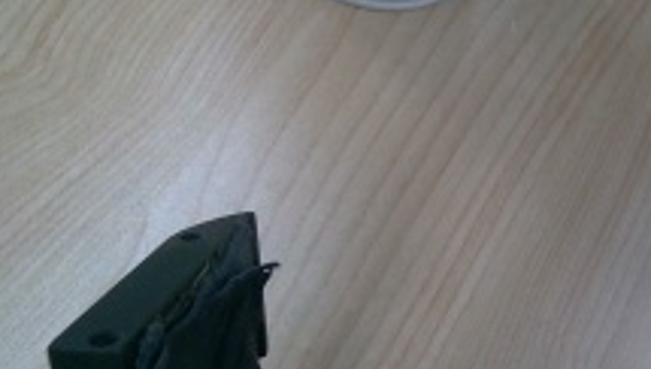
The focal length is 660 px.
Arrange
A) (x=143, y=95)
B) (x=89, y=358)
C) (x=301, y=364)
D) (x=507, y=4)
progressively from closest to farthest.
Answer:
(x=89, y=358)
(x=301, y=364)
(x=143, y=95)
(x=507, y=4)

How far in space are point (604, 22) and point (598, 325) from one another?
10.2 centimetres

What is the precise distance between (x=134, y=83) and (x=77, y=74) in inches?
0.54

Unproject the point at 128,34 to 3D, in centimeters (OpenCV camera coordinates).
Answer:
(-5.0, -3.9, 18.9)

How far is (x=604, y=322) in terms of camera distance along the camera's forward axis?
0.561 ft

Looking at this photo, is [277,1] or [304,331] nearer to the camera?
[304,331]

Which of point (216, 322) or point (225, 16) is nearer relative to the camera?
point (216, 322)

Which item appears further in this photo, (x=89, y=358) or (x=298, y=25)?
(x=298, y=25)

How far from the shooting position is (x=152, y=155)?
0.18 meters

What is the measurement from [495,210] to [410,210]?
2.4 centimetres

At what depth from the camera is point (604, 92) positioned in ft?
0.66

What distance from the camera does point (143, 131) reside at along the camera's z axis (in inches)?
7.06

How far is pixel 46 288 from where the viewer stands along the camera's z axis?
0.16 metres

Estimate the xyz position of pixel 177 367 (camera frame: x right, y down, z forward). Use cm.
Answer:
(-1.6, 2.0, 7.3)

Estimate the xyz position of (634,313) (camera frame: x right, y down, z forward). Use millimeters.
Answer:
(87, 36, 173)

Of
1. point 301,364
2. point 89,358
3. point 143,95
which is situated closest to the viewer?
point 89,358

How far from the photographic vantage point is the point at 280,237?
0.17m

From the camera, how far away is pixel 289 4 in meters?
0.20

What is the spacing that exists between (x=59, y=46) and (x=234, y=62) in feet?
0.14

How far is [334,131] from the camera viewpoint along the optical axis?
0.606ft

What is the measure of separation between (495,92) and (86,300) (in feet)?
0.40

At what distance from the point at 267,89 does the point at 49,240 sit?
2.58 inches

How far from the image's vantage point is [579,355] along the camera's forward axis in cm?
16.7
